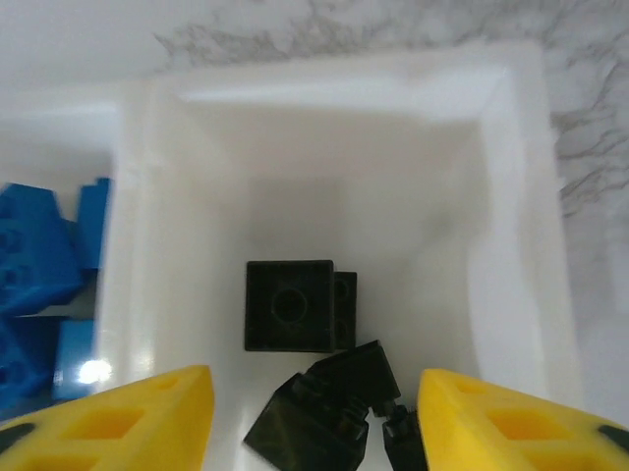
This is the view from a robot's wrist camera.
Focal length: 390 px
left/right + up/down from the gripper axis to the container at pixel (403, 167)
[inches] Aligning the claw with the container at pixel (403, 167) in the tool frame takes 1.5 in right and 1.1 in up.
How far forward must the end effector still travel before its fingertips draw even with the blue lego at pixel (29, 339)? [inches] About 2.3 in.
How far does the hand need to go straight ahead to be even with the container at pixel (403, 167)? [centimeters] About 10.4 cm, forward only.
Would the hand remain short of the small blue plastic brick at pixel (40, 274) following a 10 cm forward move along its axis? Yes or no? no
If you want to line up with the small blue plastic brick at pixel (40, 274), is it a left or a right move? The small blue plastic brick at pixel (40, 274)? left.
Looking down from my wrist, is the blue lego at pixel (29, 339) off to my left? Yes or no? yes
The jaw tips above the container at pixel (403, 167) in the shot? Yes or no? No.
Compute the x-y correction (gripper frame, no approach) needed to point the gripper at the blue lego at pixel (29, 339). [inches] The gripper should go 4.8 in left and 1.3 in down.
